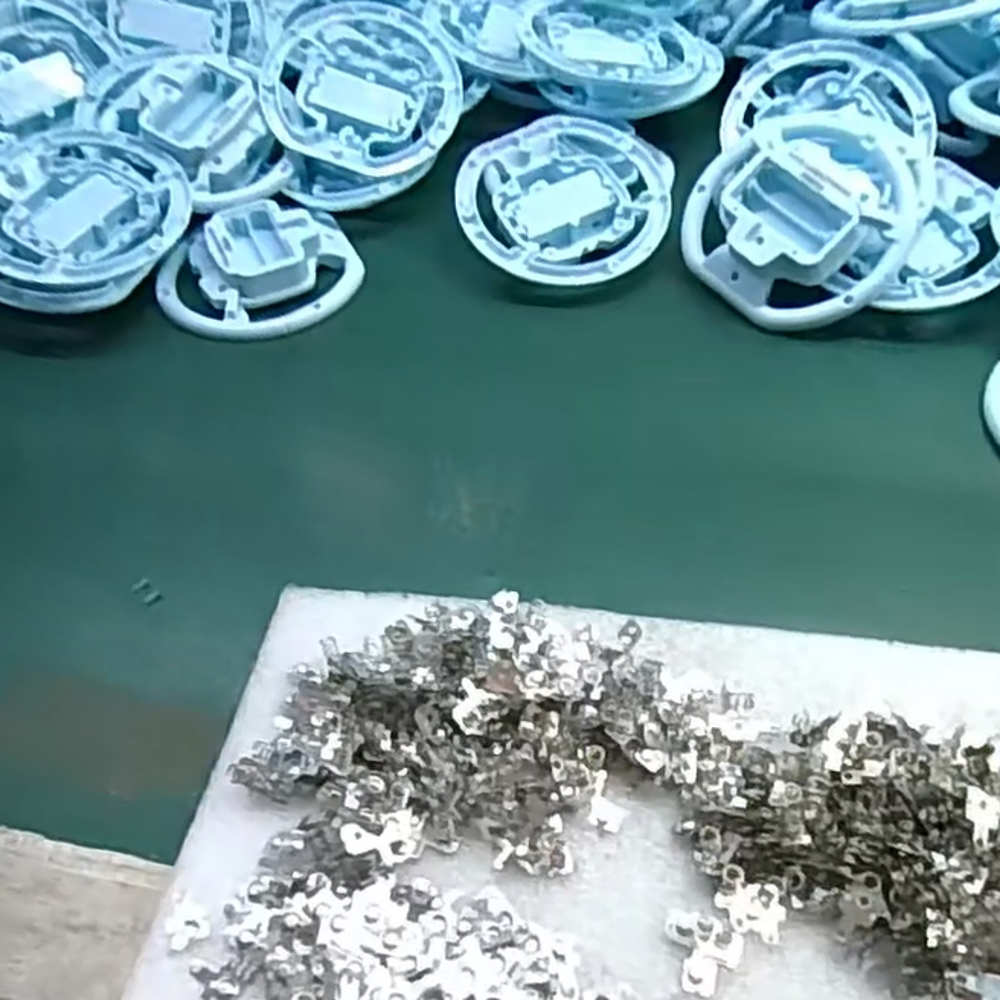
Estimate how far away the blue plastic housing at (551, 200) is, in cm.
48.2
